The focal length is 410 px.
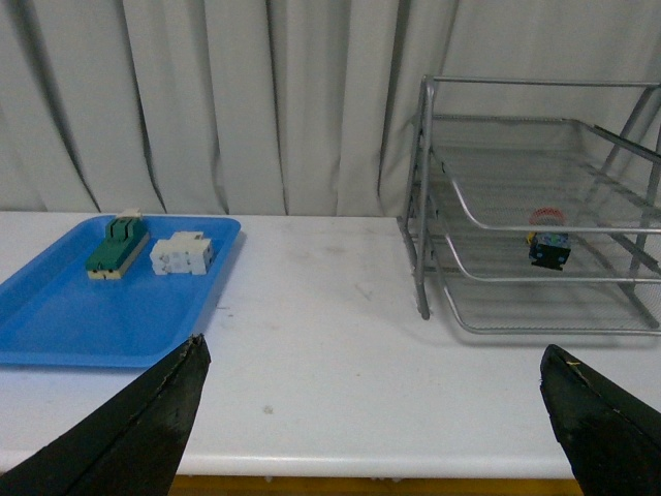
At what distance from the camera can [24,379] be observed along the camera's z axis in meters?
0.424

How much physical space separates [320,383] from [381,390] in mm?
62

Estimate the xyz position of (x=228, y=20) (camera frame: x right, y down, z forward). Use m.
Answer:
(-0.137, -0.317, 0.554)

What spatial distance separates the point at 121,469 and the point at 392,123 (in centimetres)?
62.8

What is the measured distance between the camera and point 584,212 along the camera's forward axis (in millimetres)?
610

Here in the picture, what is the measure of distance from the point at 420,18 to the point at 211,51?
29.3 cm

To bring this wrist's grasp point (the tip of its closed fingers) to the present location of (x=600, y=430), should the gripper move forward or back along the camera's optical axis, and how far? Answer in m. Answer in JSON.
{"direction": "back", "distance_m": 0.024}

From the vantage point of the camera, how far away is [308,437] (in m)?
0.366

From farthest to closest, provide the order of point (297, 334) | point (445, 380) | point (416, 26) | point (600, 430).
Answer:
point (416, 26) → point (297, 334) → point (445, 380) → point (600, 430)

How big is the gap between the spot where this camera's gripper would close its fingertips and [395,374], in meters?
0.349

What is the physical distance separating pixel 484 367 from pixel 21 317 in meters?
0.551

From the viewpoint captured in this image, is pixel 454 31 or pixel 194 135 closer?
pixel 454 31

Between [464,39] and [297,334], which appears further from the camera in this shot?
[464,39]

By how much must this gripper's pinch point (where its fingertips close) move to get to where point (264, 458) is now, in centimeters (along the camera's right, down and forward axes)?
(-6.4, 15.1, 24.6)

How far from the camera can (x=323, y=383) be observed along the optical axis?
41.9 centimetres

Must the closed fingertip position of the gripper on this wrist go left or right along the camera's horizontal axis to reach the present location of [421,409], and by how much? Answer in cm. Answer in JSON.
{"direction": "right", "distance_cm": 7.9}

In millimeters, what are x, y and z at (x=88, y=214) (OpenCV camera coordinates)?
(-432, -71, 731)

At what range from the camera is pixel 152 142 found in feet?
2.147

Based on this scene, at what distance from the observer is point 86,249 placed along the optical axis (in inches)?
24.83

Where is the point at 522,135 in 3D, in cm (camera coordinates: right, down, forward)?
(30.3, -18.7, 64.7)

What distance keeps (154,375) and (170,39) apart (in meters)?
0.613

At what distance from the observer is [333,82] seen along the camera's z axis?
607 mm

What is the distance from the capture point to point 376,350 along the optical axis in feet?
1.505

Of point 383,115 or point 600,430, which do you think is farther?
point 383,115

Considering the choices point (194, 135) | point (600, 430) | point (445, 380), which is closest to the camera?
point (600, 430)

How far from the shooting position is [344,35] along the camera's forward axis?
0.573 metres

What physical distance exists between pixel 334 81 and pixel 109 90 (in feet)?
1.101
